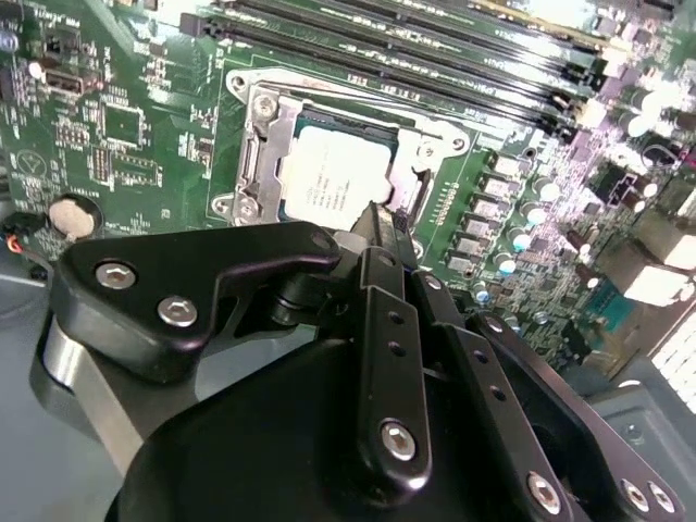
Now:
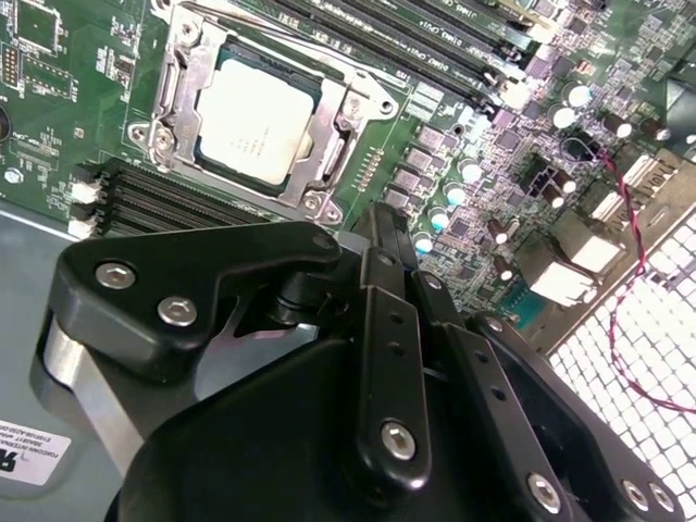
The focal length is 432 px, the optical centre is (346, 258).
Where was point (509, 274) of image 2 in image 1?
[595, 281]
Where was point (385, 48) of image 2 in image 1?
[452, 90]
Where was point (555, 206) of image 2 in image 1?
[637, 210]
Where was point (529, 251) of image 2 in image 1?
[610, 255]
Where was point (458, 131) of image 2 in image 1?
[530, 154]
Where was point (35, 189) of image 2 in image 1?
hidden
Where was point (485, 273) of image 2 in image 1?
[567, 282]
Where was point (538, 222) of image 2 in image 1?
[617, 226]
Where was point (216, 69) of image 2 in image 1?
[295, 136]
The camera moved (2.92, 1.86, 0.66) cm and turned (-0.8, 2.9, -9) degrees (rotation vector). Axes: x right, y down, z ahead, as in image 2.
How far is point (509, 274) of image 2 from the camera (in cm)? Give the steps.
Match in image 1: (595, 281)
Lens distortion: small
With the camera's turn undone = (595, 281) rotated by (0.8, -2.9, 9) degrees = (561, 310)
Disparity in x = 561 - 509 = 52 px
Pixels from centre = 561 - 346 = 215 px
Depth = (focal length * move right - pixels from centre * move ahead) / disparity = (432 * 2.92 - 215 * 0.66) / 52 = (1261.44 - 141.9) / 52 = 1119.54 / 52 = 21.5 cm
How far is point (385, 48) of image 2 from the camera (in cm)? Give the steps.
Match in image 1: (452, 90)
Lens distortion: small
With the camera's turn undone = (452, 90) rotated by (0.8, -2.9, 9) degrees = (455, 102)
Disparity in x = 455 - 385 = 70 px
Pixels from centre = 455 - 346 = 109 px
Depth = (focal length * move right - pixels from centre * move ahead) / disparity = (432 * 2.92 - 109 * 0.66) / 70 = (1261.44 - 71.94) / 70 = 1189.5 / 70 = 17.0 cm
